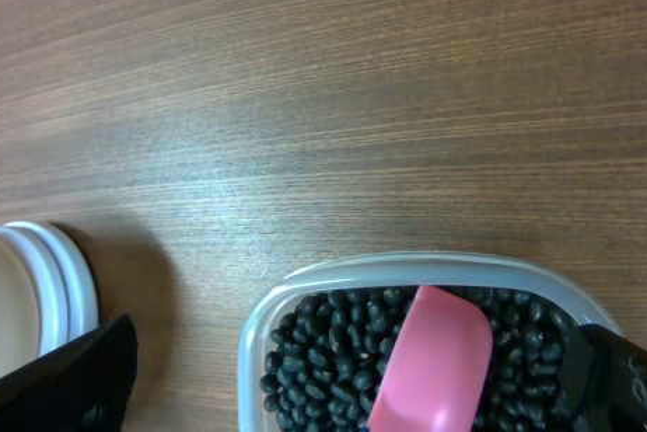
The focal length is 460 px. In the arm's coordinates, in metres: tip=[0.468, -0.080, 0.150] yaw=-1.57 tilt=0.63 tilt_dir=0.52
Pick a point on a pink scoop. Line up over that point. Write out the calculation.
Pink scoop: at (434, 378)
Where the gripper would land: (437, 289)
Gap right in the image ~ 0.001 m
Gap up in the image ~ -0.030 m
Image right, in the arm's axes = (cos(yaw), sin(yaw)) = (cos(-1.57), sin(-1.57)) = (0.001, -1.000)
Image up, in the arm's axes = (-sin(yaw), cos(yaw)) = (1.000, 0.001)
Move = gap right * image right + gap up * image up = 0.001 * (0.001, -1.000) + (-0.030) * (1.000, 0.001) = (-0.030, -0.001) m
Target = tip + move = (0.468, -0.080) + (-0.030, -0.001) = (0.438, -0.081) m
Distance to move = sqrt((-0.030)**2 + (-0.001)**2) = 0.030 m
Lined up to begin with (within 0.02 m)? 0.030 >= 0.02, so no
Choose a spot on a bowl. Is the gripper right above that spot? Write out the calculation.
Bowl: at (409, 268)
Where the gripper would land: (437, 289)
Gap right in the image ~ -0.010 m
Gap up in the image ~ 0.009 m
Image right, in the arm's axes = (cos(yaw), sin(yaw)) = (cos(-1.57), sin(-1.57)) = (0.001, -1.000)
Image up, in the arm's axes = (-sin(yaw), cos(yaw)) = (1.000, 0.001)
Move = gap right * image right + gap up * image up = -0.010 * (0.001, -1.000) + 0.009 * (1.000, 0.001) = (0.009, 0.010) m
Target = tip + move = (0.468, -0.080) + (0.009, 0.010) = (0.477, -0.070) m
Distance to move = sqrt(0.009**2 + 0.010**2) = 0.013 m
Lined up (within 0.02 m)? 0.013 < 0.02, so yes
